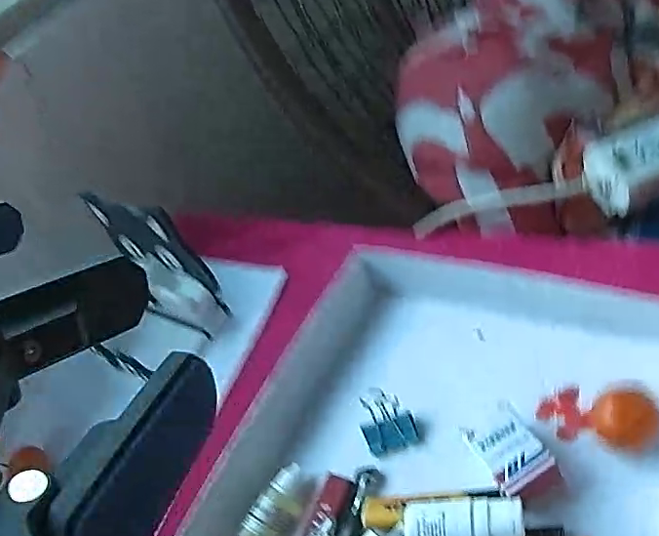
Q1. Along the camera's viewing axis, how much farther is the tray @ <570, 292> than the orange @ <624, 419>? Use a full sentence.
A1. The tray @ <570, 292> is farther from the camera than the orange @ <624, 419> by 6.0 centimetres.

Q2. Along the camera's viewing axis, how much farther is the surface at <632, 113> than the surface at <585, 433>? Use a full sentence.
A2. The surface at <632, 113> is farther from the camera than the surface at <585, 433> by 15.1 centimetres.

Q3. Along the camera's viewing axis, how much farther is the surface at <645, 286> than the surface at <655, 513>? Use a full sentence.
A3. The surface at <645, 286> is farther from the camera than the surface at <655, 513> by 9.1 centimetres.

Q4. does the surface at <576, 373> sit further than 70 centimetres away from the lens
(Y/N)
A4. N

